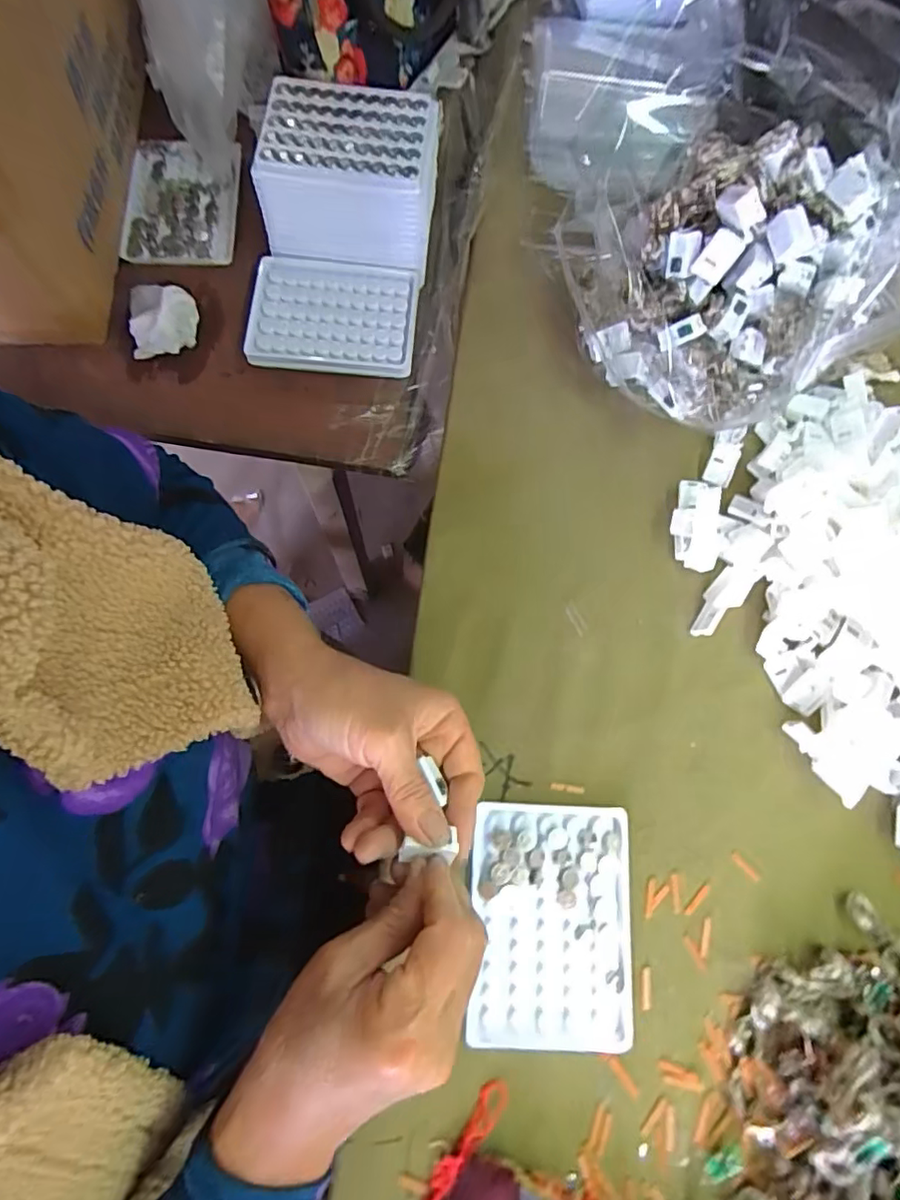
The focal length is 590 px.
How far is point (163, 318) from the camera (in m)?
0.455
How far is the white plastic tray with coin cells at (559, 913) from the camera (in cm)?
34.8
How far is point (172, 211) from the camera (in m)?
0.500
